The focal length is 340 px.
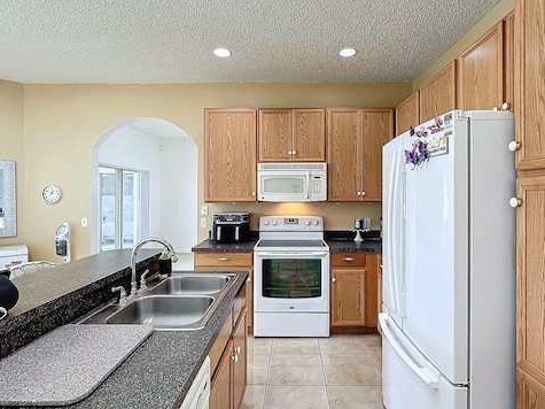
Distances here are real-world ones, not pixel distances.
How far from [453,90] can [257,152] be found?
2091mm

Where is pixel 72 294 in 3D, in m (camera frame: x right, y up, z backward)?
(-0.83, -0.38, -1.48)

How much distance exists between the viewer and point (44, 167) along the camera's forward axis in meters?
4.29

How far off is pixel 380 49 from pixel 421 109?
0.71 metres

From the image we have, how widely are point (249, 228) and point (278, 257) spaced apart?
2.52ft

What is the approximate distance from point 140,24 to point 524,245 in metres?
2.94

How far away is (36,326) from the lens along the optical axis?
1265 millimetres

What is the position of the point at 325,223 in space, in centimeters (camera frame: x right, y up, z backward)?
(65, -23, -408)

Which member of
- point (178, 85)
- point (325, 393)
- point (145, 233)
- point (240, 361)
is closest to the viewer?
point (240, 361)

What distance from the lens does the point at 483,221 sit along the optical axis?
4.29 feet

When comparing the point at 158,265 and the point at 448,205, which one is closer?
the point at 448,205

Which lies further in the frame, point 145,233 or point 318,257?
point 145,233

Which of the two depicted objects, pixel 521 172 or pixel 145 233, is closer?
pixel 521 172

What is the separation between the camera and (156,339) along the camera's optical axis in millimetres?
1269

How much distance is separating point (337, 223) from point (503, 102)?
2.55 meters

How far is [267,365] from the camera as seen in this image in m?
2.91

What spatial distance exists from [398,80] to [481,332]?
10.9ft

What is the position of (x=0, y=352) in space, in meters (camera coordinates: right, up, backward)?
(-0.83, -0.45, -1.11)

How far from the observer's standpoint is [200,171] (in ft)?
13.8

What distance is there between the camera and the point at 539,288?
1.10 m

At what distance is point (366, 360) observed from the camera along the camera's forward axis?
2961mm

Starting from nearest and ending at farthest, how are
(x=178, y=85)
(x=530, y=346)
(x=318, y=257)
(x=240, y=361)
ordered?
(x=530, y=346) < (x=240, y=361) < (x=318, y=257) < (x=178, y=85)

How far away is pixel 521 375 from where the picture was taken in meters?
1.20
